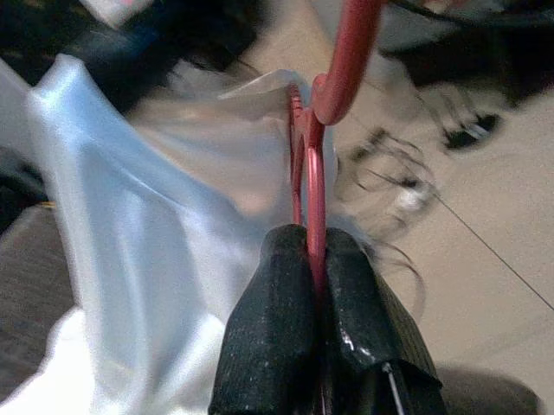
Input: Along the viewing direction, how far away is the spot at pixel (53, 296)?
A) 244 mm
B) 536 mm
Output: B) 536 mm
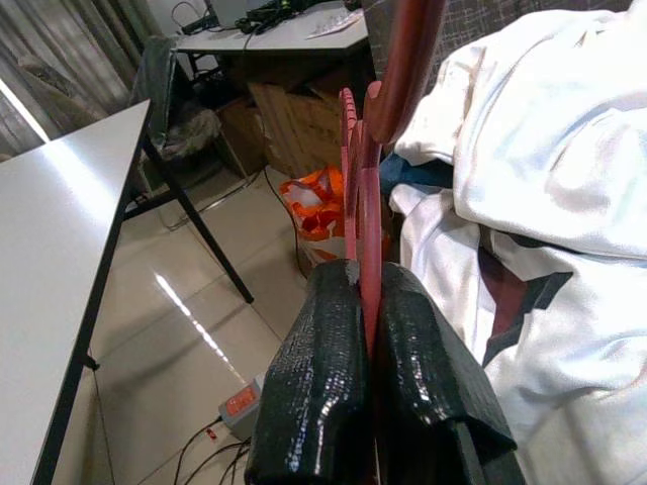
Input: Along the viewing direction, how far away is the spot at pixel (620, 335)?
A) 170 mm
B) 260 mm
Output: A) 170 mm
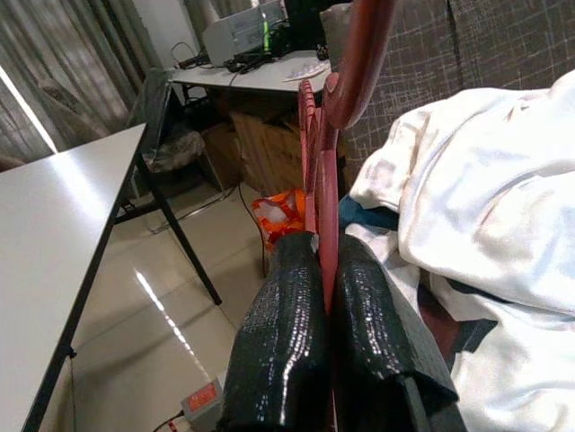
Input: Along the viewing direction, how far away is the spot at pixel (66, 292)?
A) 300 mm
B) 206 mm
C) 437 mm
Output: C) 437 mm
